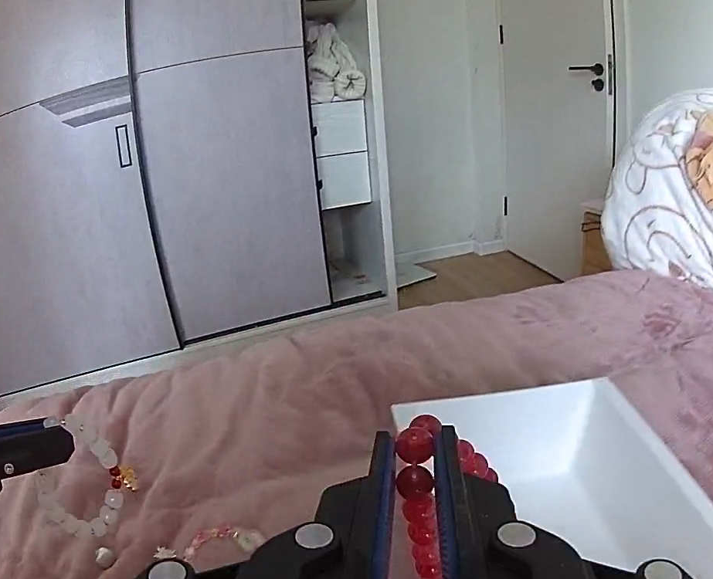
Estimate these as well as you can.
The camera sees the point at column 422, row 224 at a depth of 2.50 m.
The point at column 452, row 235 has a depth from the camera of 2.59 m.
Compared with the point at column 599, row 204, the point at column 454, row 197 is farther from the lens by 1.11 m.
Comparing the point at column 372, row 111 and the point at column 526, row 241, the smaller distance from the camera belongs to the point at column 372, row 111.
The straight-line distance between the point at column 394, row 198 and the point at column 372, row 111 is 0.78 m.
